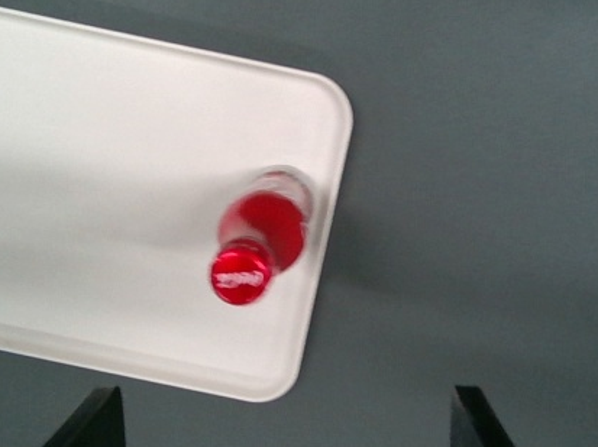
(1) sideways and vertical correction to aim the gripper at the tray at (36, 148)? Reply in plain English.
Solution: Just 207 millimeters left and 62 millimeters up.
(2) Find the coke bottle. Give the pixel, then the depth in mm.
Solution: (258, 239), 268 millimeters
